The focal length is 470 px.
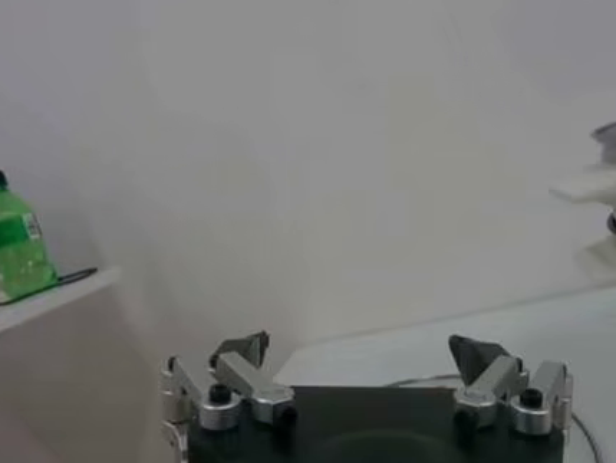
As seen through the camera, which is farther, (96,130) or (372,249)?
(96,130)

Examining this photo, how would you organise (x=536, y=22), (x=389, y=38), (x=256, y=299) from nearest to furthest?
(x=536, y=22) → (x=389, y=38) → (x=256, y=299)

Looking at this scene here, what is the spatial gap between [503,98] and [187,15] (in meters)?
0.48

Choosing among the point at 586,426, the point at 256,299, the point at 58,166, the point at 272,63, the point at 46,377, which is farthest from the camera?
the point at 46,377

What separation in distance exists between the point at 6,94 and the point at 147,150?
30.0 centimetres

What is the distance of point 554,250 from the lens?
23.77 inches

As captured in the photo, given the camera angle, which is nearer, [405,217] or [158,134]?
[405,217]

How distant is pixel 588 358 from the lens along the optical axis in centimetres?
44.8

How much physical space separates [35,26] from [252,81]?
1.332 ft

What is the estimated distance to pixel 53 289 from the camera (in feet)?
2.02

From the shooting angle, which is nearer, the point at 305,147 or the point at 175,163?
the point at 305,147

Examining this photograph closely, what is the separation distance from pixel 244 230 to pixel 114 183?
251 millimetres

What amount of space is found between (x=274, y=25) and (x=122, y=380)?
68.3cm

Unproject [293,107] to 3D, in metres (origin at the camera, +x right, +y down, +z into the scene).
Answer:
(-0.020, -0.180, 0.689)

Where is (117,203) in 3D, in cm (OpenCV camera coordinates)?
(-32.3, -4.8, 82.9)

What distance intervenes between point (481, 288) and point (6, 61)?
874 mm

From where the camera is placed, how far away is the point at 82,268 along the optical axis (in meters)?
0.88

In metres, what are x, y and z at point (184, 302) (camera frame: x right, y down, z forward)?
(-0.208, 0.120, 0.822)

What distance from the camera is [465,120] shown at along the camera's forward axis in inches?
24.08

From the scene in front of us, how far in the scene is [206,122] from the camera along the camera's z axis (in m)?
0.74

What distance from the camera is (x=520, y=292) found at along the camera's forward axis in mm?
628

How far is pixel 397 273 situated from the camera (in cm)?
68.4

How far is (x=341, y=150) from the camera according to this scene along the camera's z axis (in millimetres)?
677
